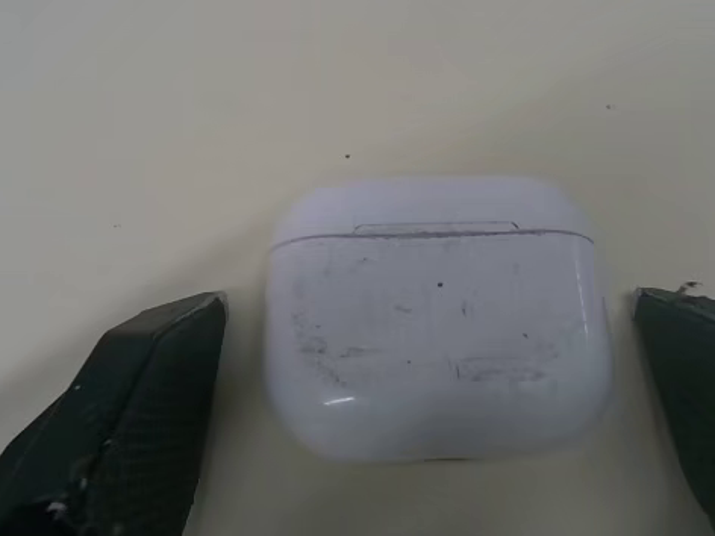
Question: Compute the norm of the vector from the surface at (285, 286) to the earbud case at (438, 315). Give it in centimeters.
Answer: Roughly 2.3 centimetres.

Question: What's the depth of the earbud case at (438, 315) in this frame (centimeters)?
Answer: Close to 8.6 centimetres.

Question: Depth estimate for the surface at (529, 500), please. Give it in centimeters.
Answer: I'd say 9.2 centimetres.

Question: What's the depth to the surface at (471, 398) (centimeters)?
Answer: The camera is 8.3 centimetres from the surface at (471, 398).

Question: Along the viewing direction, how far away is the surface at (285, 286) (centimeters)?
Answer: 9.1 centimetres or so.

